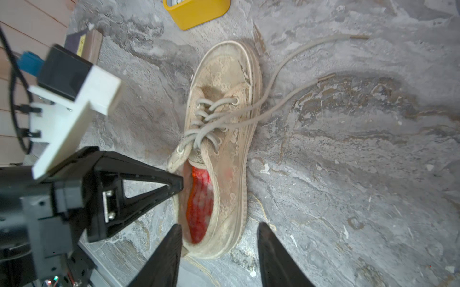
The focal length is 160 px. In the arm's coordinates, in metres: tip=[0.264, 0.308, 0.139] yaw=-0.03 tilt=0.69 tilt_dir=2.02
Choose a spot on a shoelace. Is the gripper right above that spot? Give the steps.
Shoelace: at (194, 135)
Where the gripper would land: (255, 196)
Offset right in the image ≈ -0.046 m
Offset up in the image ≈ 0.065 m
Image right, in the arm's axes = (cos(yaw), sin(yaw)) = (cos(-0.03), sin(-0.03)) = (1.000, -0.030)
Image up, in the arm's axes = (-sin(yaw), cos(yaw)) = (0.030, 1.000)
Move = offset right × image right + offset up × image up = -0.046 × (1.000, -0.030) + 0.065 × (0.030, 1.000) = (-0.044, 0.066) m
Target = tip + move = (0.264, 0.308) + (-0.044, 0.066) = (0.220, 0.374) m
Length of the move = √((-0.044)² + 0.066²) = 0.079 m
Lined up (within 0.02 m)? 0.079 ≥ 0.02, so no
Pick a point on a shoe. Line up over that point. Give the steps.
Shoe: at (209, 154)
Where the gripper would land: (255, 196)
Offset right in the image ≈ -0.030 m
Offset up in the image ≈ 0.046 m
Image right, in the arm's axes = (cos(yaw), sin(yaw)) = (cos(-0.03), sin(-0.03)) = (1.000, -0.030)
Image up, in the arm's axes = (-sin(yaw), cos(yaw)) = (0.030, 1.000)
Move = offset right × image right + offset up × image up = -0.030 × (1.000, -0.030) + 0.046 × (0.030, 1.000) = (-0.029, 0.047) m
Target = tip + move = (0.264, 0.308) + (-0.029, 0.047) = (0.235, 0.355) m
Length of the move = √((-0.029)² + 0.047²) = 0.055 m
Lined up already (within 0.02 m)? 0.055 ≥ 0.02, so no
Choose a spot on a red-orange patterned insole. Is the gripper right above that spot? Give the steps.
Red-orange patterned insole: at (200, 203)
Where the gripper would land: (255, 196)
Offset right in the image ≈ -0.056 m
Offset up in the image ≈ -0.005 m
Image right, in the arm's axes = (cos(yaw), sin(yaw)) = (cos(-0.03), sin(-0.03)) = (1.000, -0.030)
Image up, in the arm's axes = (-sin(yaw), cos(yaw)) = (0.030, 1.000)
Move = offset right × image right + offset up × image up = -0.056 × (1.000, -0.030) + (-0.005) × (0.030, 1.000) = (-0.056, -0.003) m
Target = tip + move = (0.264, 0.308) + (-0.056, -0.003) = (0.208, 0.305) m
Length of the move = √((-0.056)² + (-0.003)²) = 0.056 m
Lined up (within 0.02 m)? 0.056 ≥ 0.02, so no
